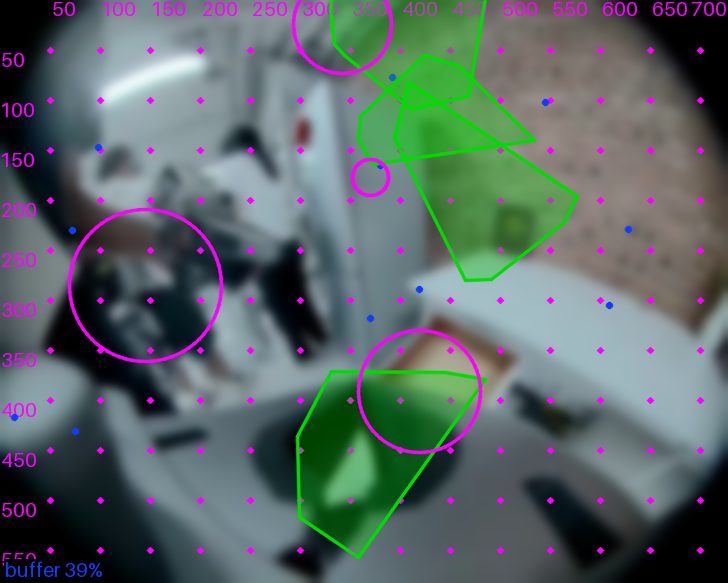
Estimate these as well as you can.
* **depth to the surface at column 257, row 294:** 128.0 cm
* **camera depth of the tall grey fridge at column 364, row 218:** 69.4 cm
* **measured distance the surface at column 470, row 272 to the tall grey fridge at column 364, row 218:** 46.5 cm
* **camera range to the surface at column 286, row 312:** 93.2 cm
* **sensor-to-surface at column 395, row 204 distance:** 75.4 cm
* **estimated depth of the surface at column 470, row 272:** 52.5 cm
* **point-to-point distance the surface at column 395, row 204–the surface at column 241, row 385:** 141.2 cm
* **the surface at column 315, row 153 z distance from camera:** 62.4 cm
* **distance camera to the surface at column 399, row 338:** 114.1 cm
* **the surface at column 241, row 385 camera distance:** 91.6 cm
